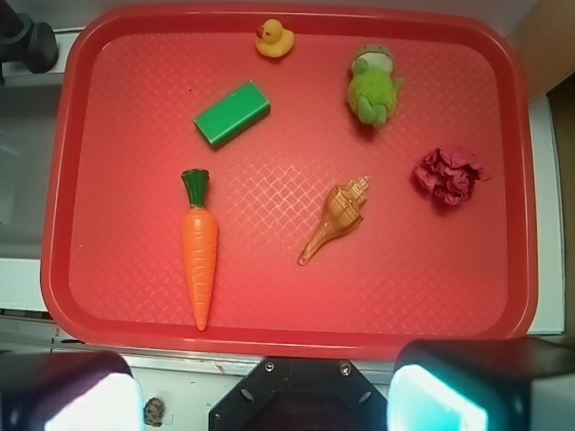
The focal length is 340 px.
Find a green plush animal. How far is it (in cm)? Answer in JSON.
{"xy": [374, 88], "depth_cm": 24.4}
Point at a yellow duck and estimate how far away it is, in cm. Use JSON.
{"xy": [272, 38], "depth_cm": 27.0}
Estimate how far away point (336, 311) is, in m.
0.257
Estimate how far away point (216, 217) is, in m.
0.267
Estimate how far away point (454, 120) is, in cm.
26.9
